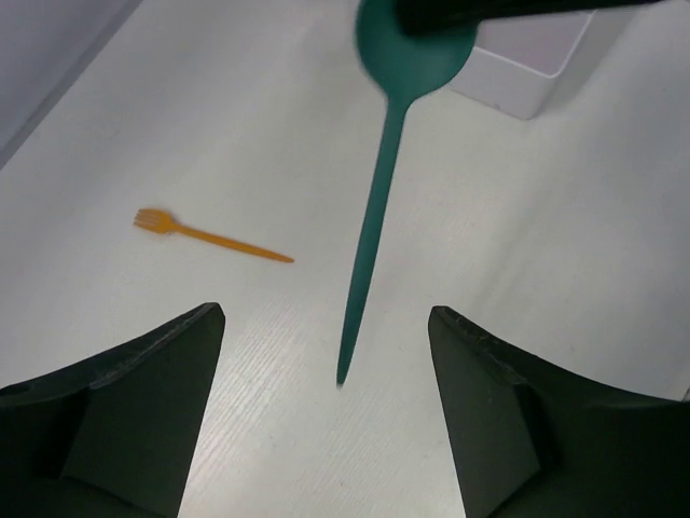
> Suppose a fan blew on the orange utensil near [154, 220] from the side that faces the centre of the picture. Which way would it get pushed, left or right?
left
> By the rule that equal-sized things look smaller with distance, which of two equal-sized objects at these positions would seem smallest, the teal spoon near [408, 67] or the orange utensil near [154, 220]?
the orange utensil
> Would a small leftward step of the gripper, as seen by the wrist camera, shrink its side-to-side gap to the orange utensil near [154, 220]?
yes
